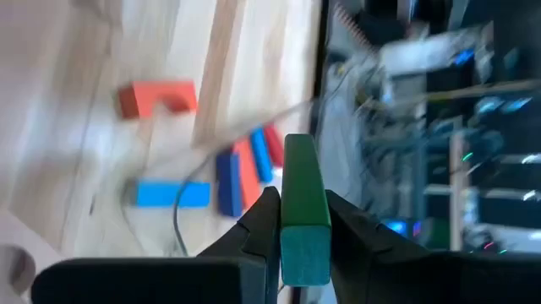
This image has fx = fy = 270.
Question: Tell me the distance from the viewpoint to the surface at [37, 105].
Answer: Looking through the camera, the surface at [37, 105] is about 0.198 m away.

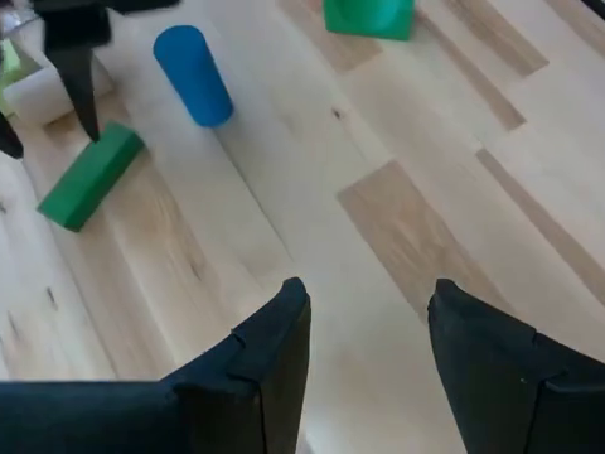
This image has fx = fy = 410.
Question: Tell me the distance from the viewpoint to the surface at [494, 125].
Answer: Looking through the camera, the surface at [494, 125] is about 0.257 m away.

